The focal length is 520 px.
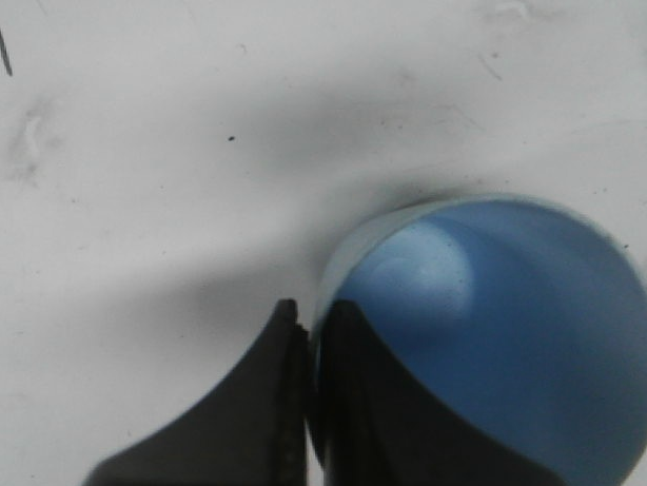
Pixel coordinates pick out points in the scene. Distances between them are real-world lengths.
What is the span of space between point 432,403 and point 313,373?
0.120 feet

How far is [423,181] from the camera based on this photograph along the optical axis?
0.184 metres

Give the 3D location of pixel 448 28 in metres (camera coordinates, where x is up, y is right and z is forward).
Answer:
(0.074, 0.043, 0.177)

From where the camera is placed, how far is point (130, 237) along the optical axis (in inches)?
7.21

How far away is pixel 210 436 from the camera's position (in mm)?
67

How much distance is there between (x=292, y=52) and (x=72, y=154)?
0.084m

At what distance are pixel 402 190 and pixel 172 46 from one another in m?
0.094

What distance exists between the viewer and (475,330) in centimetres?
18.5

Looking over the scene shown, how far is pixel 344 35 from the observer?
6.94 inches

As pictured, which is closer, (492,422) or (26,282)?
(492,422)

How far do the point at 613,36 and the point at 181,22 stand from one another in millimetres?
149

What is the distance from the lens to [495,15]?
0.177 meters

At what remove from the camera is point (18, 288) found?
184 millimetres

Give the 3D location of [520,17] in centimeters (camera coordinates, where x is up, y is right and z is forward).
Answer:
(7.8, 6.8, 17.7)

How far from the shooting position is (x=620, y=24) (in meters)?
0.179

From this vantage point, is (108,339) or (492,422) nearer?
(492,422)

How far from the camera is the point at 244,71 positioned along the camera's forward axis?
0.177 metres

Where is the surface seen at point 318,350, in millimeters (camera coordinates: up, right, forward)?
(-23, -1, 114)

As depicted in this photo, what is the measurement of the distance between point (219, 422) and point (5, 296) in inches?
5.90

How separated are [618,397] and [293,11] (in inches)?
6.05
